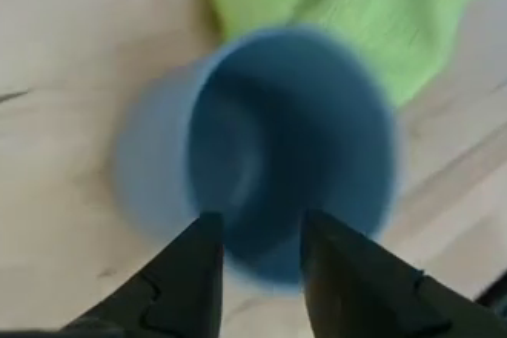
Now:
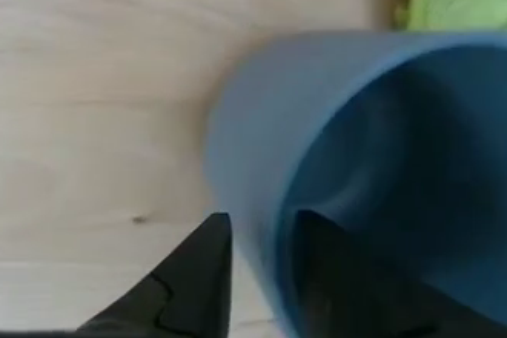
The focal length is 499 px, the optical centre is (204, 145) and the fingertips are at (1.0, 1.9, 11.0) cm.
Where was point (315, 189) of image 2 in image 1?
[218, 187]
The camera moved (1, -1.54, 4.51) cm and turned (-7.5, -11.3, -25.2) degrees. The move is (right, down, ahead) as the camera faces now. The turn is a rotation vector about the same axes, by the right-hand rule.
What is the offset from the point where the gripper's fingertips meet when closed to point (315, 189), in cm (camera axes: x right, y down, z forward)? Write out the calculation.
Match in image 1: (218, 187)
Lens distortion: small
Without the rotation = (218, 187) rotated by (7.5, 11.3, 25.2) degrees = (310, 147)
Parallax in y = 147 − 189 = -42 px
Pixels from centre = 147 − 145 = 2 px
Depth = (focal length × move down − pixels from centre × move ahead) ÷ parallax = (499 × (-1.54) − 2 × 4.51) ÷ (-42) = (-768.46 − 9.02) ÷ (-42) = -777.48 ÷ (-42) = 18.5 cm
Right of the camera = (x − centre x) × depth ÷ focal length = (315 − 204) × 18.5 ÷ 499 = 4.1 cm
Down from the camera = (y − centre y) × depth ÷ focal length = (189 − 145) × 18.5 ÷ 499 = 1.6 cm
Offset = (right, down, depth) − fingertips = (4.1, 1.6, 18.5) − (1.0, 1.9, 11.0) = (3.1, -0.3, 7.5) cm
If I closed now, would that point be between the fingertips? no
